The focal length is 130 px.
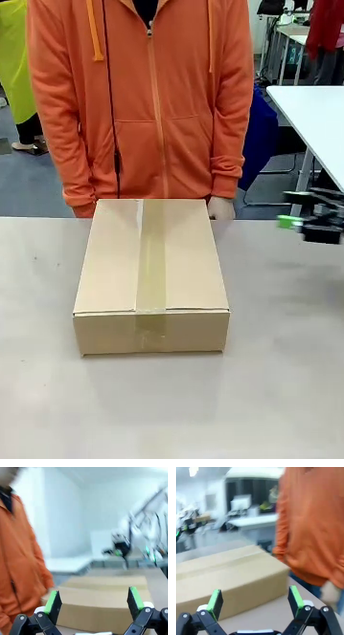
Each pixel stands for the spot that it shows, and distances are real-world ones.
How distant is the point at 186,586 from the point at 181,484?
16.968ft

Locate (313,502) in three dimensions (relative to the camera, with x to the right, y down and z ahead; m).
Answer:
(0.195, -0.173, 0.406)

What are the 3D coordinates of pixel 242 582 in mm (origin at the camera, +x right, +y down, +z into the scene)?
(-43, 77, 308)

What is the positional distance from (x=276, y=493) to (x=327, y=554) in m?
5.522

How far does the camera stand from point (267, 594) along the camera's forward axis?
1.162 feet

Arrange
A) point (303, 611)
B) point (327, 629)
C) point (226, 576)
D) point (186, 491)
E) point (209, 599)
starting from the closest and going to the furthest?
1. point (327, 629)
2. point (303, 611)
3. point (209, 599)
4. point (226, 576)
5. point (186, 491)

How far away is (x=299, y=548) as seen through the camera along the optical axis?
1.704ft

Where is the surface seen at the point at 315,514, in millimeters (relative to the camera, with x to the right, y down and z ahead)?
(202, -130, 415)

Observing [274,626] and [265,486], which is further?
[265,486]

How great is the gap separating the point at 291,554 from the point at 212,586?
15.66 inches

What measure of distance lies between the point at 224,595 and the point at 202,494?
506.8cm

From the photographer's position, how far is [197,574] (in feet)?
1.090

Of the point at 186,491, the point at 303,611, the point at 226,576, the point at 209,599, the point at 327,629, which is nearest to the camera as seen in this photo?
the point at 327,629

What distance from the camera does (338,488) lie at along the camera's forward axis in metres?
0.321

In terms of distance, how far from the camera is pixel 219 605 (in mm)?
120

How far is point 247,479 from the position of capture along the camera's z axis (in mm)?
4720

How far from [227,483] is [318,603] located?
5.255 meters

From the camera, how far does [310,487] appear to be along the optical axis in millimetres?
400

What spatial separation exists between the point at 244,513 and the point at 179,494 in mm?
2704

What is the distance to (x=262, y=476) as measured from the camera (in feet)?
15.713

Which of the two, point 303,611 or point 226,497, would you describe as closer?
point 303,611

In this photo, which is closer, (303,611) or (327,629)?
(327,629)

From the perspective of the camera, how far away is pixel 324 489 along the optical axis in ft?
1.177
